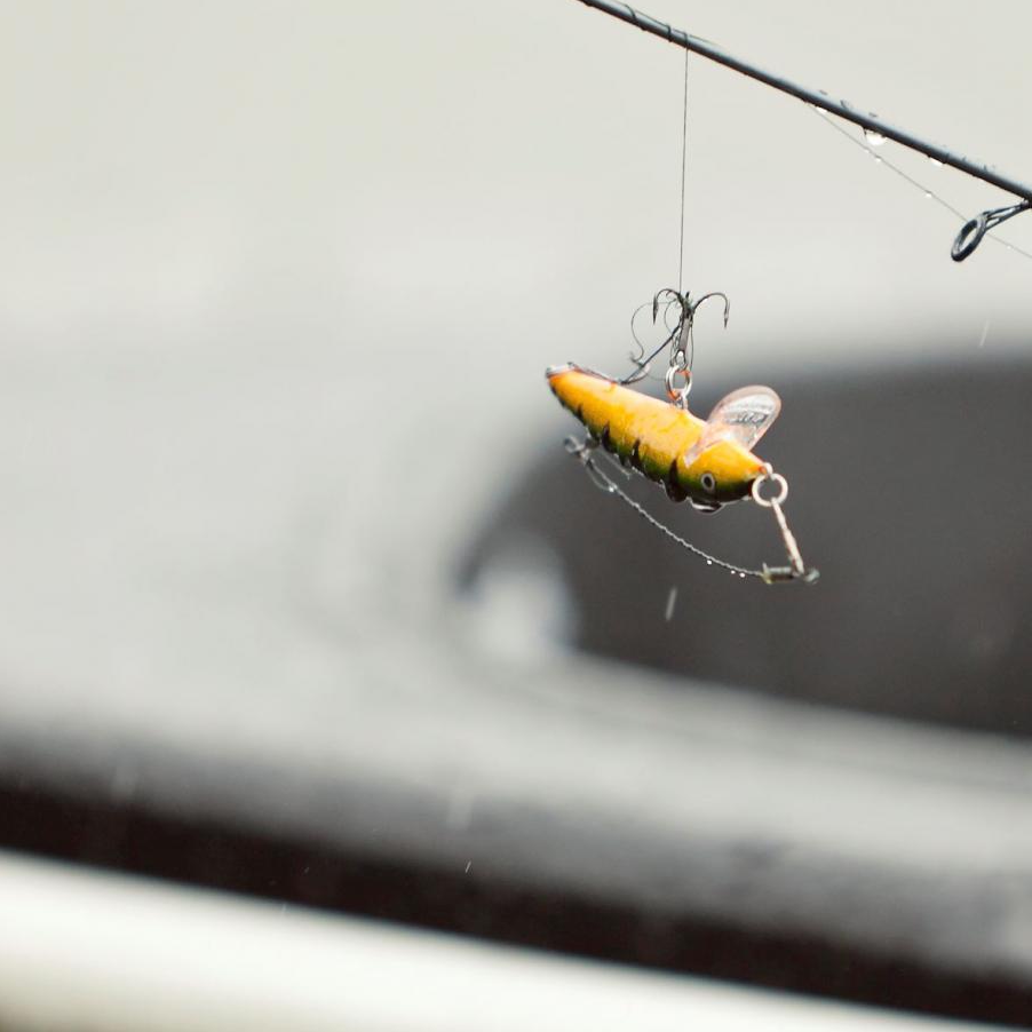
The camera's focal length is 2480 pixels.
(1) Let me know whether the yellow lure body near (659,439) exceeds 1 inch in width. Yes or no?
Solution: No.
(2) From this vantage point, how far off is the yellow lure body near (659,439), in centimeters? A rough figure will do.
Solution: 42
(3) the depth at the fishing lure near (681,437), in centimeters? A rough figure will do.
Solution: 42
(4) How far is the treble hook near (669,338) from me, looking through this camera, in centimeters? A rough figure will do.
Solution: 46
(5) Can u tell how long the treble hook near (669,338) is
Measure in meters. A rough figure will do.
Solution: 0.02
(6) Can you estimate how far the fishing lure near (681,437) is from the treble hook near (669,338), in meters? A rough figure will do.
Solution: 0.05
